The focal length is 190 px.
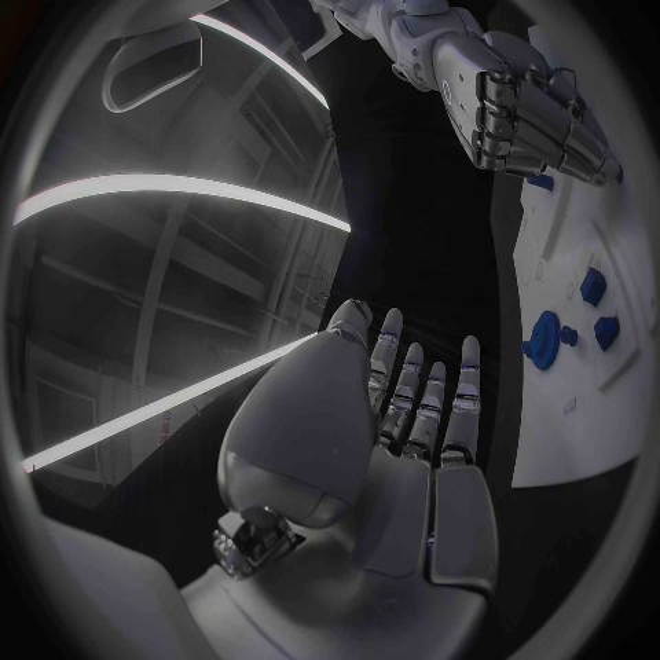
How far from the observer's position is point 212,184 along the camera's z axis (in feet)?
3.683

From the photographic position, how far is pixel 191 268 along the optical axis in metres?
1.722

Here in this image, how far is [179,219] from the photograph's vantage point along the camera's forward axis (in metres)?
1.437
